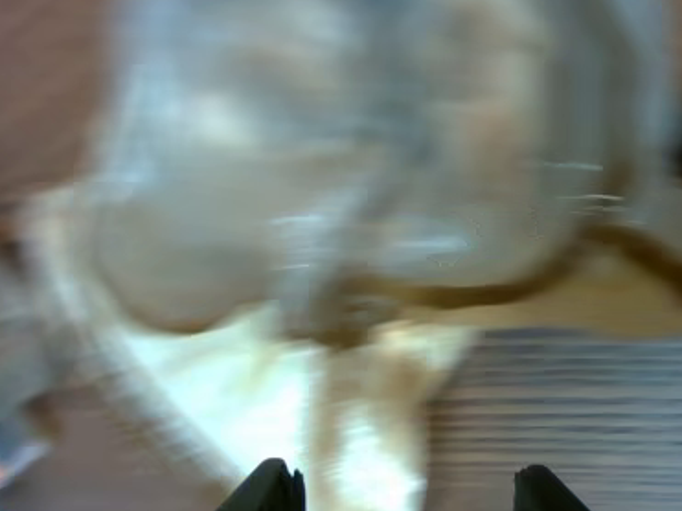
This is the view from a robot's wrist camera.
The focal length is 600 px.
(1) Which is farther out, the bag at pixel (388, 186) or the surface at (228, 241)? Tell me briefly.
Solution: The surface at (228, 241).
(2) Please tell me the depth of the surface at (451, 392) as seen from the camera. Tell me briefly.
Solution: 15.5cm or so.
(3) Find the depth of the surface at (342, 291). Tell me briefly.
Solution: 15.4cm.
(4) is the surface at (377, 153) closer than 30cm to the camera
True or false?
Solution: true
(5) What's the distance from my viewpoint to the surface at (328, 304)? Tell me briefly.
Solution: About 15.8cm.
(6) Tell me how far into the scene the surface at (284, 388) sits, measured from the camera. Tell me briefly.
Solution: About 18.1cm.
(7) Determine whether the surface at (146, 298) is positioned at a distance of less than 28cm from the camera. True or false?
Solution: true
